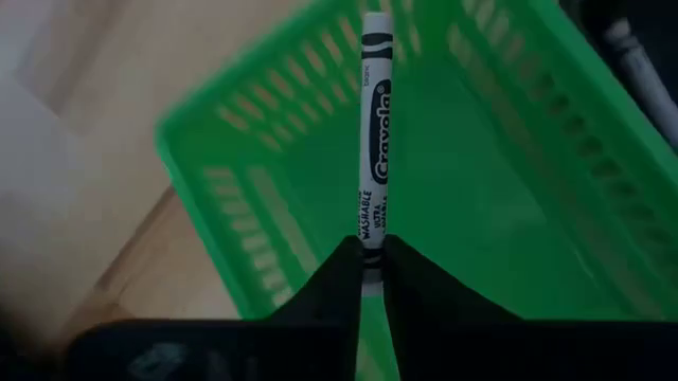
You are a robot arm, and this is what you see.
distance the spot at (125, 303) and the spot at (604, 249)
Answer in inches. Roughly 8.9 inches.
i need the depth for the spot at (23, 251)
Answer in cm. It's roughly 17.9 centimeters from the lens.
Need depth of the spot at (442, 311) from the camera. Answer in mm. 62 millimeters, roughly.
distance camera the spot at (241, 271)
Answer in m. 0.114 meters, roughly.
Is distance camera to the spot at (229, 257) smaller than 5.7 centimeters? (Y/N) N.
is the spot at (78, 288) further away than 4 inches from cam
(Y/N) Y.
